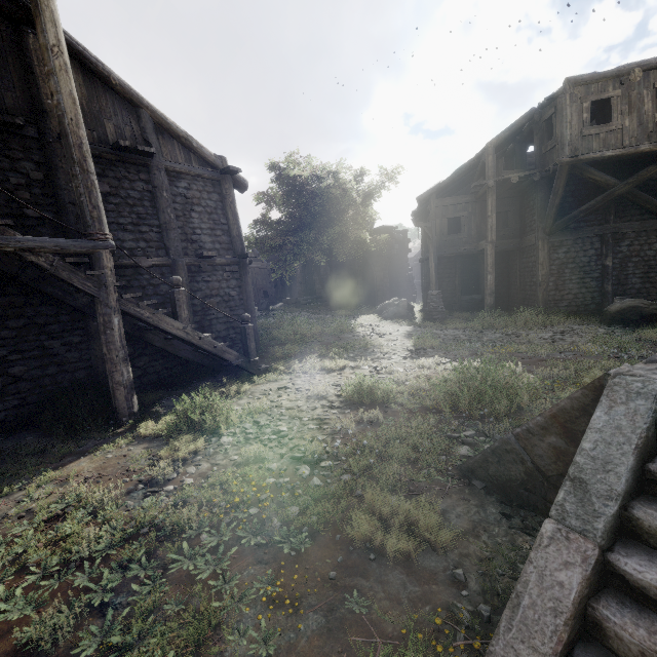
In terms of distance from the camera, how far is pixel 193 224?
34.7 feet

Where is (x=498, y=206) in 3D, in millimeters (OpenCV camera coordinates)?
(9309, -6666, 18000)

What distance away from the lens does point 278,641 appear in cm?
238

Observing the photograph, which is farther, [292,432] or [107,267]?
[107,267]

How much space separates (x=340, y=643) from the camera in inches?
91.5

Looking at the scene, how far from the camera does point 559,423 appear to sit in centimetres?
302

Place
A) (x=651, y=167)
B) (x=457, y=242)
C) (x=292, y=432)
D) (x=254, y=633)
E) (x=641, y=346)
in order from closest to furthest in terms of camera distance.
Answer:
(x=254, y=633), (x=292, y=432), (x=641, y=346), (x=651, y=167), (x=457, y=242)

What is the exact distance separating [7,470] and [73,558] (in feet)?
10.3

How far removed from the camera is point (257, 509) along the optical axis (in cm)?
382

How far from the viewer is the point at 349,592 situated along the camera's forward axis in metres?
2.70

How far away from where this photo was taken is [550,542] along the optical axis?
2184 millimetres

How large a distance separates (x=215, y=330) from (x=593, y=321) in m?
14.7

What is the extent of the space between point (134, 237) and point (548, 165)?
1673cm

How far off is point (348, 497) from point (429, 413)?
2.50 meters

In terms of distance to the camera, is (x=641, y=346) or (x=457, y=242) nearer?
(x=641, y=346)

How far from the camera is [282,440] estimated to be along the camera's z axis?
18.0 ft

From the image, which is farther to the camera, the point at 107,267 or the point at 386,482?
the point at 107,267

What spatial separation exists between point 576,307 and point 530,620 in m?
17.1

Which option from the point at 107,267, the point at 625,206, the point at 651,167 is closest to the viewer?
the point at 107,267

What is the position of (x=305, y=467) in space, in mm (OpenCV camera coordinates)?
(-321, 1934, 4566)

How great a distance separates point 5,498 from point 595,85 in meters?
20.5

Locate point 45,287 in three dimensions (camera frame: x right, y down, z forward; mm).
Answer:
(-6507, -933, 7559)

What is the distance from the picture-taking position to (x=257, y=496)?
3.91m
